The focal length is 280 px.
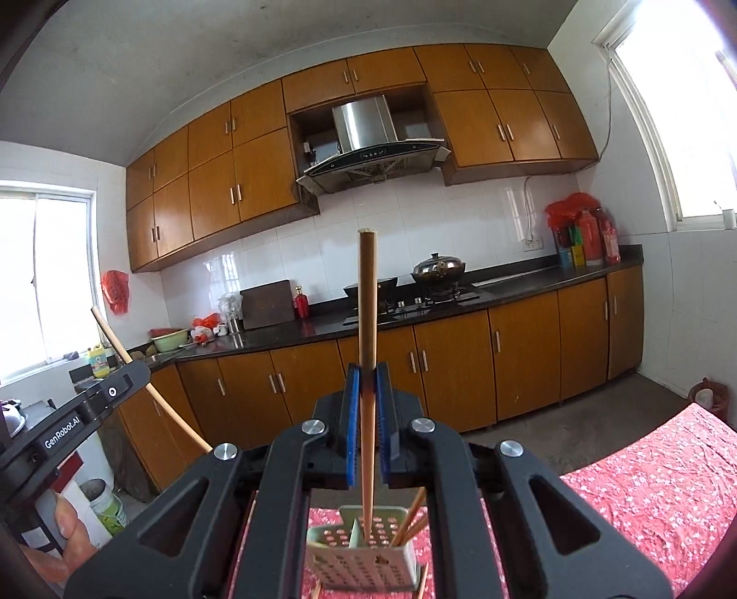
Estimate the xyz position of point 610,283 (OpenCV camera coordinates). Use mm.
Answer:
(1384, -93, 1188)

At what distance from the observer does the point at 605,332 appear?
1228 mm

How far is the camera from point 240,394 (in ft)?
4.945

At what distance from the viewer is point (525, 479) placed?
0.162 ft

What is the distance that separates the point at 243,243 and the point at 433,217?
141.1 centimetres

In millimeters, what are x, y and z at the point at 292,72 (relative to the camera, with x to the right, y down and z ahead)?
(-519, -1551, 1435)

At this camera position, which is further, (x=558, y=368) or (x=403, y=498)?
(x=558, y=368)

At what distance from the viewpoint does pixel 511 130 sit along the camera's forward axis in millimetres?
1351

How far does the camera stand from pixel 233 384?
1504 millimetres

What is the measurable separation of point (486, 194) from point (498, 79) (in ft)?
2.812

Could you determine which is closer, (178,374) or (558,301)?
(558,301)

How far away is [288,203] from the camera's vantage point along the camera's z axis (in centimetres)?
154.8

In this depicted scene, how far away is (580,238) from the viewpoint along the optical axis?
1.476 metres

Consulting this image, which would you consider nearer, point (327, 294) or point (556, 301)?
point (556, 301)

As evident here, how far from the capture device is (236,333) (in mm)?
1929

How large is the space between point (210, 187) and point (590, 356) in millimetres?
2608

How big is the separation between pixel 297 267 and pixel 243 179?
2.370ft

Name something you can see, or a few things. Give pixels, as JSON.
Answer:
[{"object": "holder", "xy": [363, 558]}, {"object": "red floral tablecloth", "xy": [654, 484]}]
